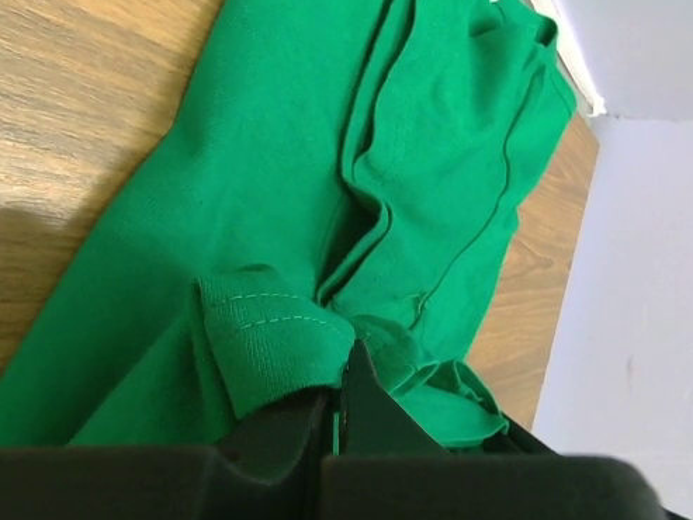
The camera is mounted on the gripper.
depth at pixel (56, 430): 138 mm
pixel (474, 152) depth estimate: 271 mm
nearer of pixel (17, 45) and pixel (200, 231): pixel (17, 45)
